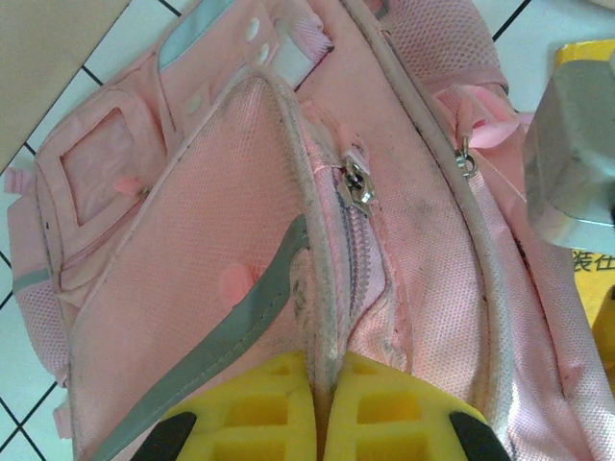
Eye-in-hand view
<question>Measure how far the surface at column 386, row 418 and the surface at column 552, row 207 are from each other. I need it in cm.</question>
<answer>Around 5.3 centimetres.</answer>
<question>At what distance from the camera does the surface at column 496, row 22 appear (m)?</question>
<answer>Close to 0.291 metres.</answer>
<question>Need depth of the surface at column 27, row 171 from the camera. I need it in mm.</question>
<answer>It's about 379 millimetres away.</answer>
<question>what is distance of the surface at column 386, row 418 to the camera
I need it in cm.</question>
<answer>The camera is 7.1 centimetres from the surface at column 386, row 418.</answer>
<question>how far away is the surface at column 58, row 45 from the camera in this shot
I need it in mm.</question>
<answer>The depth is 350 millimetres.</answer>
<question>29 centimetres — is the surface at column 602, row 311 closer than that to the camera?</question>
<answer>yep</answer>
